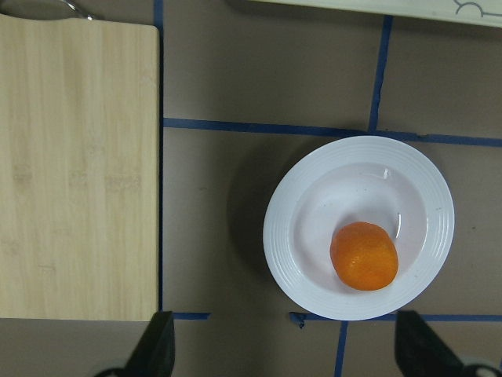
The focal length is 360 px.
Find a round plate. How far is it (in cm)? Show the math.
Pixel: (375, 180)
Endpoints: (263, 228), (453, 228)
Size in pixels = 453 − 263 = 190 px
Actual size ≈ 23.2 cm
Distance from the camera = focal length × actual size / size in pixels = 360 × 23.2 / 190 = 44.0 cm
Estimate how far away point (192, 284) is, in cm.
46.2
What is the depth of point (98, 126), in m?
0.398
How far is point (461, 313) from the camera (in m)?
0.508
